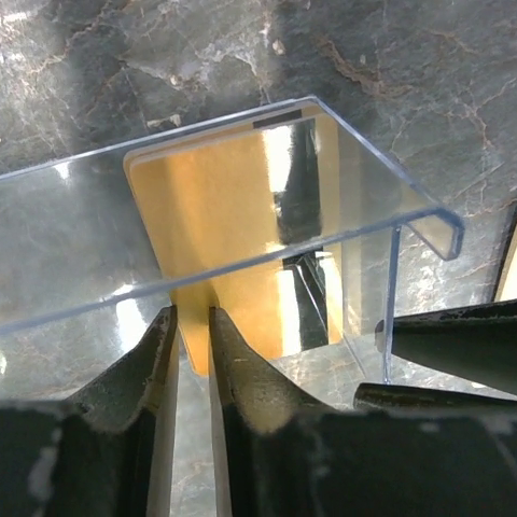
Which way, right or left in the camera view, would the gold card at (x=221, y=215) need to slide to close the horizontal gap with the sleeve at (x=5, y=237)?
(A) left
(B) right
A
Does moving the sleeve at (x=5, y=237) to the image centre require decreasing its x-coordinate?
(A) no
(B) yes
A
